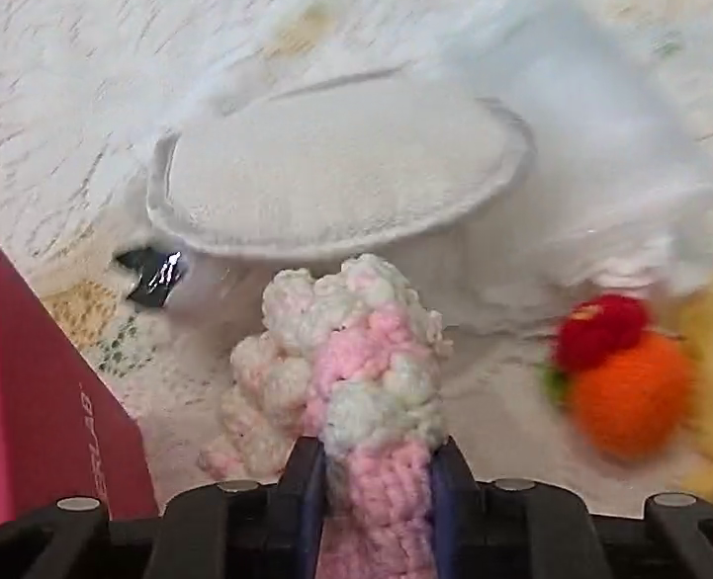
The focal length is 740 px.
The z-distance from the camera to the point at (542, 378) is 255mm.
The image puts the point at (507, 274) at a depth of 248mm.
Of the point at (21, 408) and the point at (15, 142), the camera is farther from the point at (15, 142).
The actual distance between the point at (390, 379) and the point at (507, 274) is close to 121mm.
Between the point at (390, 379) and the point at (407, 233), the more distant from the lens is the point at (407, 233).
The actual distance between the point at (15, 142) and the point at (348, 349) is close to 283mm.
The image puts the point at (348, 349) at a depth of 145mm.
